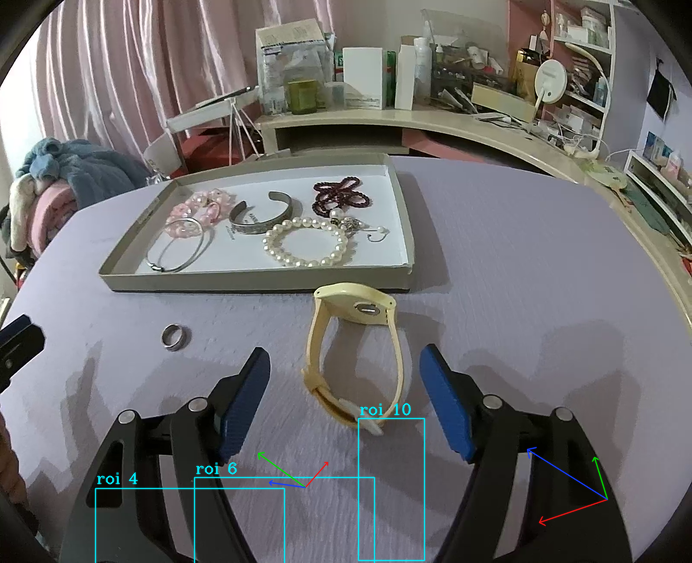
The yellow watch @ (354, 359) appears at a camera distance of 6.2 inches.
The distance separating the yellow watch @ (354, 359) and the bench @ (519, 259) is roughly 6.8 inches.
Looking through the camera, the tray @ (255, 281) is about 7.2 inches away.
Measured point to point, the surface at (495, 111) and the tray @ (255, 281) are 35.2 inches apart.
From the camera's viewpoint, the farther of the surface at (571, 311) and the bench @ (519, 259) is the bench @ (519, 259).
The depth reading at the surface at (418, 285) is 7.6 inches.
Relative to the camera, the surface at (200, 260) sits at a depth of 8.8 inches.
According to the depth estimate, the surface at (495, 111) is 24.8 inches from the camera.
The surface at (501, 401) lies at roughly 2.8 inches from the camera.
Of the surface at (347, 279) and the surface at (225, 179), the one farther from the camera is the surface at (225, 179).
